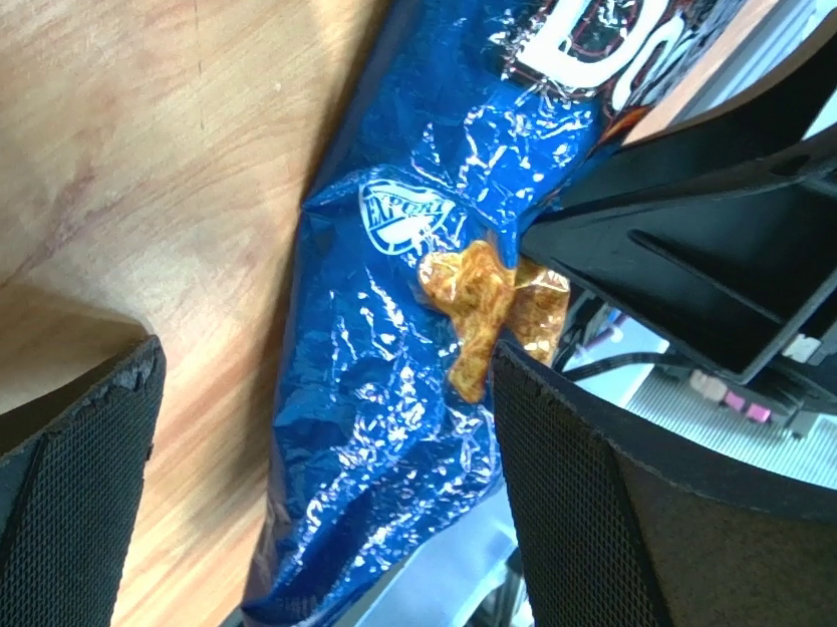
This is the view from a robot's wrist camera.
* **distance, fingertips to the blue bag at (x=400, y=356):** 1.6 in
